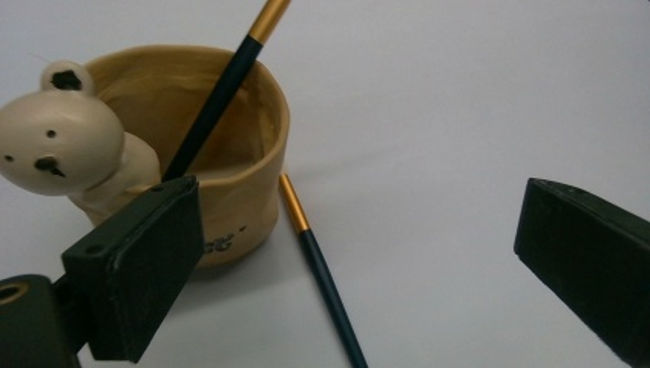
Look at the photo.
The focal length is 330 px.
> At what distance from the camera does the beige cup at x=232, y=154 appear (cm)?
18.2 cm
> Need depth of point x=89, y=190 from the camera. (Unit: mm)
87 mm
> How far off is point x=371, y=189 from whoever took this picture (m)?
0.198 m
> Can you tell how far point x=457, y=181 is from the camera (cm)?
21.2 cm
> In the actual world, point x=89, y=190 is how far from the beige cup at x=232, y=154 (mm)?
97 mm
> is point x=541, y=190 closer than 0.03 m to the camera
no
